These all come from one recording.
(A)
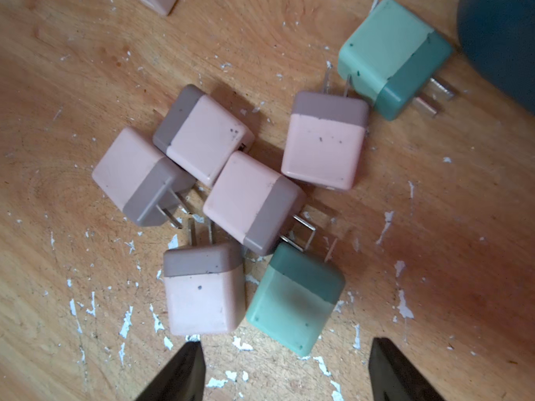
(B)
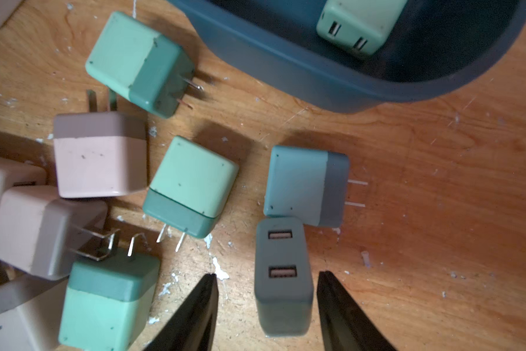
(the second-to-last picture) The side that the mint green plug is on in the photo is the right.
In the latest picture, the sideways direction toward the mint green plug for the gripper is left.
